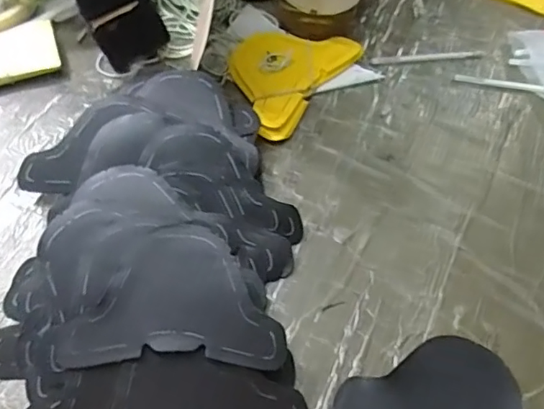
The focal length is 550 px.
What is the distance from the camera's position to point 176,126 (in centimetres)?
41.1

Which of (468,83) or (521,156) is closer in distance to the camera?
(521,156)

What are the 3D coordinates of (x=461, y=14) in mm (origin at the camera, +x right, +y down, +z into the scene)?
(192, -192, 558)

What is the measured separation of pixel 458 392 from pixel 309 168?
7.83 inches

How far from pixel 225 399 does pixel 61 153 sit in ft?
0.72

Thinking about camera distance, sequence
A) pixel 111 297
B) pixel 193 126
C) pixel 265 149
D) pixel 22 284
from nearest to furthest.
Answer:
pixel 111 297, pixel 22 284, pixel 193 126, pixel 265 149

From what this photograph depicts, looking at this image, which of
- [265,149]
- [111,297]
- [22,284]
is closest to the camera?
[111,297]

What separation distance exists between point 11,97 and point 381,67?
0.33 metres

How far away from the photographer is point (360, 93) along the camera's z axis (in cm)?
49.8

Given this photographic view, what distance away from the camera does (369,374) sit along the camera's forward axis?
0.36 m

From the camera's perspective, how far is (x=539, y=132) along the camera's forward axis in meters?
0.48

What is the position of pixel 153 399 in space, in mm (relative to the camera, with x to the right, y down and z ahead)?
(-71, 117, 329)

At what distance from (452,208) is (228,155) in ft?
0.59

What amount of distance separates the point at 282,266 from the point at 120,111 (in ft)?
0.55

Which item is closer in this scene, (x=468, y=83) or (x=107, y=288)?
(x=107, y=288)

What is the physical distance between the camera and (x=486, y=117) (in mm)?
485

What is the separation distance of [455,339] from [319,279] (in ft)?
0.33

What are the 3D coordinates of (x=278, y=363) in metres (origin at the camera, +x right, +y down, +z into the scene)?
(0.004, 0.098, 0.339)

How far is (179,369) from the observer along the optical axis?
0.33 m

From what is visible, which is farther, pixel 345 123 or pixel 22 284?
pixel 345 123

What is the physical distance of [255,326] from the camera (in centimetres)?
34.3

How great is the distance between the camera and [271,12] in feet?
1.80

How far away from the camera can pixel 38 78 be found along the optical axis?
0.49 metres
